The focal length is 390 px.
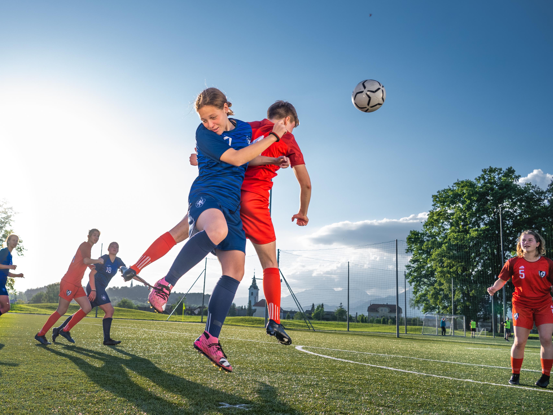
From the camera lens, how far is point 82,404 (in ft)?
7.98

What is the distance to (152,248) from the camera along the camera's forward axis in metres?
2.83

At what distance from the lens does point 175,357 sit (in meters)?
4.76

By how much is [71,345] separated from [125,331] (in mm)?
3715

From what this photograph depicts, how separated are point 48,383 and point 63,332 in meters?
4.19

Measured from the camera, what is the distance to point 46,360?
4194 mm

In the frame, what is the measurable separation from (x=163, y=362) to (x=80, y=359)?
955mm

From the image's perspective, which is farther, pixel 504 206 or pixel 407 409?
pixel 504 206

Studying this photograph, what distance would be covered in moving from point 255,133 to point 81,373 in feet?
8.53

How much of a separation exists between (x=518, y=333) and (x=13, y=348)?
639cm

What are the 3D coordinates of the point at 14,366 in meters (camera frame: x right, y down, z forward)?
(-2.47, 1.50, 3.77)

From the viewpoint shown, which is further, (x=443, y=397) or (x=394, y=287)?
(x=394, y=287)

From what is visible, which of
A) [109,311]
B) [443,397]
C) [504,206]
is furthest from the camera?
[504,206]

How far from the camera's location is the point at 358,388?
317 cm

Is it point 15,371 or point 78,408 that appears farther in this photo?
point 15,371

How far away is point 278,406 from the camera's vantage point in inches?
97.7

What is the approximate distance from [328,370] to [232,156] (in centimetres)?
265

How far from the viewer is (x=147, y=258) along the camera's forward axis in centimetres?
279

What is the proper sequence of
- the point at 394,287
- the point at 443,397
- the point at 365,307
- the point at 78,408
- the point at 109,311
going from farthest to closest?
the point at 365,307
the point at 394,287
the point at 109,311
the point at 443,397
the point at 78,408

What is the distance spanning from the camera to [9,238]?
7696 millimetres

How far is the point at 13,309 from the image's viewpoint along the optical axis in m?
33.1

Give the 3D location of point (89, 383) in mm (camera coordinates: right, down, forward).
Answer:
(-1452, 1363, 3081)

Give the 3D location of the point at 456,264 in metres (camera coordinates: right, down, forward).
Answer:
(13.58, 4.26, 29.07)
